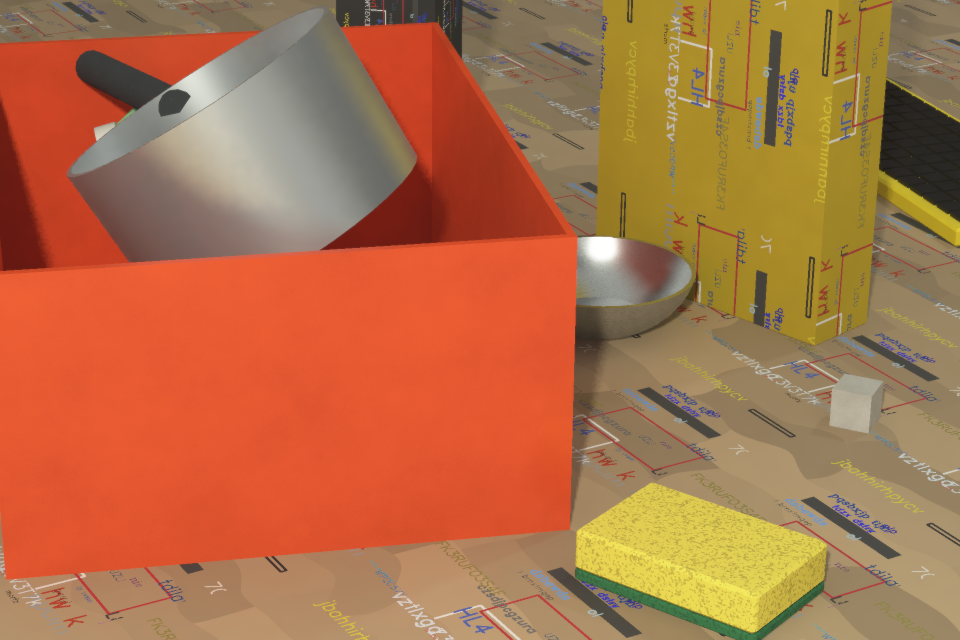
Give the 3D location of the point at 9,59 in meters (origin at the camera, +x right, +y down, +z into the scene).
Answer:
(-0.303, -0.168, 1.509)

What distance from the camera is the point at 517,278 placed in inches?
47.37

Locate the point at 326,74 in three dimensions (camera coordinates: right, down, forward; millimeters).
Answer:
(-81, -129, 1233)

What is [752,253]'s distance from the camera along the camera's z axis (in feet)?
4.960

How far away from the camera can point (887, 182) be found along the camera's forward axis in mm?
1739

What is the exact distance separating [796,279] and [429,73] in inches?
11.19

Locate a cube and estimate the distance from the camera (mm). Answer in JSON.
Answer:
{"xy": [856, 403], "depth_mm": 1376}

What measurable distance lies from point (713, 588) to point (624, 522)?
0.073 meters

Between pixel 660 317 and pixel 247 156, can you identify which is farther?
pixel 660 317

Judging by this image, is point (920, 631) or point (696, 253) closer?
point (920, 631)

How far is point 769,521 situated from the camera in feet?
4.195

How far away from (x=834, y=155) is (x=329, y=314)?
1.330 ft

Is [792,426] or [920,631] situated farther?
[792,426]

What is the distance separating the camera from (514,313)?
1211 mm

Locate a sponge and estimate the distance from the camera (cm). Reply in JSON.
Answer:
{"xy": [701, 562], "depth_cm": 117.7}

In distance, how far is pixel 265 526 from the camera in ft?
4.038

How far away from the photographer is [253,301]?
3.870ft

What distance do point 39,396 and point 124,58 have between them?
1.329ft

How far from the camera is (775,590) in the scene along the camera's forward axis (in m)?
1.161
